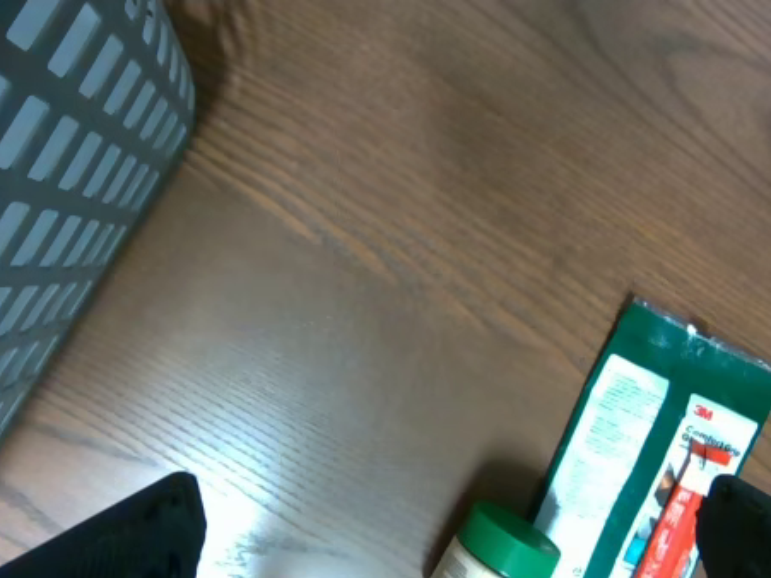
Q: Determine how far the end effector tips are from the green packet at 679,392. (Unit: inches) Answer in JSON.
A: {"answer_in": 14.2}
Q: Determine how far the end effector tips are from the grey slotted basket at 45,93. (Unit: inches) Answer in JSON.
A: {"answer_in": 7.7}
